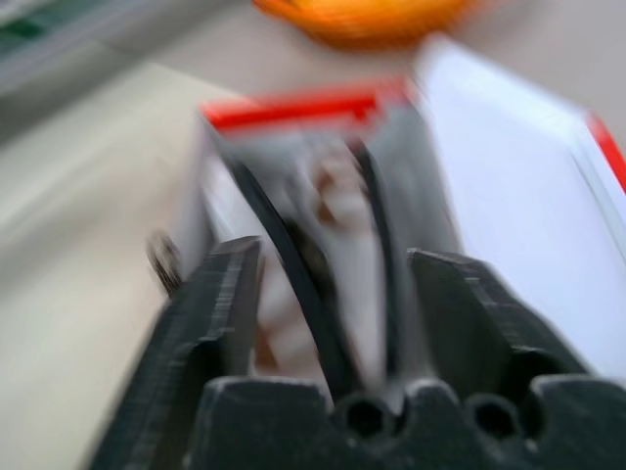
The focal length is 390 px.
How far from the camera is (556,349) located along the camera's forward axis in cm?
6.5

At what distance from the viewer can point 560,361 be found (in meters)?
0.065

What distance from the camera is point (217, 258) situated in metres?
0.081

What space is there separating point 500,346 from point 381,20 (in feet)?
1.056

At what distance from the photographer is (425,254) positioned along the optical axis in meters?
0.095

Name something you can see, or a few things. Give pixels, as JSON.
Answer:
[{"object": "box", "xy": [292, 109]}]

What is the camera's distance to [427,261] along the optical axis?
93mm

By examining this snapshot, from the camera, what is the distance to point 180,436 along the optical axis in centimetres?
6.0

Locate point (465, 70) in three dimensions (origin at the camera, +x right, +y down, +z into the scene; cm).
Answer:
(9.9, -10.3, 24.2)

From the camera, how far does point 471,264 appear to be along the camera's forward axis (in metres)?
0.081

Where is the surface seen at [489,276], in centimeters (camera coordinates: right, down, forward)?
(3.6, 0.8, 7.6)

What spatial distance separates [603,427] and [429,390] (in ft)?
0.077

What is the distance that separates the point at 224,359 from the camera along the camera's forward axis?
6.3 centimetres

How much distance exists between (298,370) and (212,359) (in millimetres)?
133

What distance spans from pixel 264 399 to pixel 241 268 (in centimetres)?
2.8
